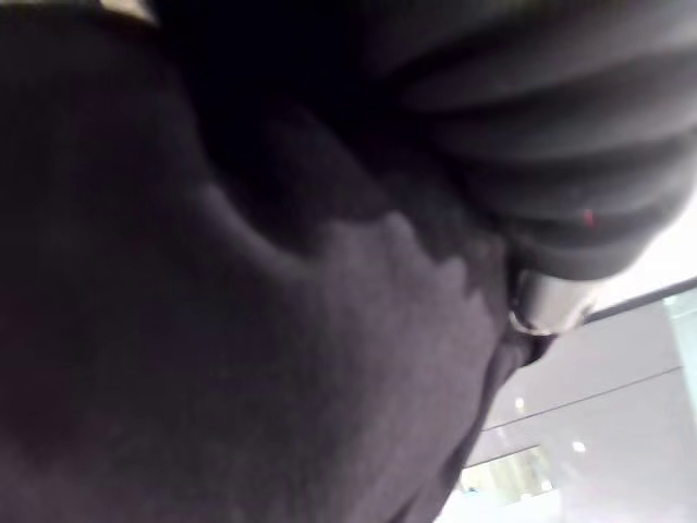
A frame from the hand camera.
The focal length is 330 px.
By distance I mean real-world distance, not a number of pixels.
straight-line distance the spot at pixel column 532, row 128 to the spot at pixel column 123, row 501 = 13.1 cm
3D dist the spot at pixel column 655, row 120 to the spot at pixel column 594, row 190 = 1.6 cm
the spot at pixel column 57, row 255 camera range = 6.4 cm
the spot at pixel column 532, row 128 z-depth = 6.6 cm
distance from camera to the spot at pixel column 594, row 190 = 7.2 cm
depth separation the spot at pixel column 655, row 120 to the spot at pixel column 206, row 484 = 2.8 cm
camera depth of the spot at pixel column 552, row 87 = 6.1 cm
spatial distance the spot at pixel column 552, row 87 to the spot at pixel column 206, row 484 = 12.2 cm
